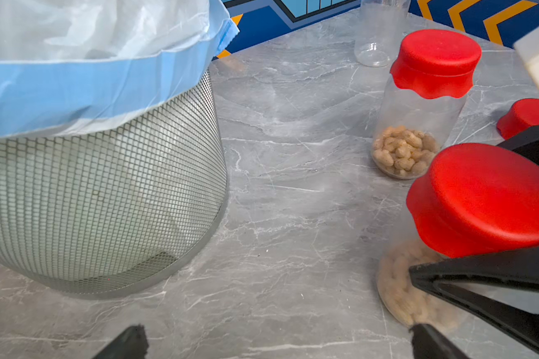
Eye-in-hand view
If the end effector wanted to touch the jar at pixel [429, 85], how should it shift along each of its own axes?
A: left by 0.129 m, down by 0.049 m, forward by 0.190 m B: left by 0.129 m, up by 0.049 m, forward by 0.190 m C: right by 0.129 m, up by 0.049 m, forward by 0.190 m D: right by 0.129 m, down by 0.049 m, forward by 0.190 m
C
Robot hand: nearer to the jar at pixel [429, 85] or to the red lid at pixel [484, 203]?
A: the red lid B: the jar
A
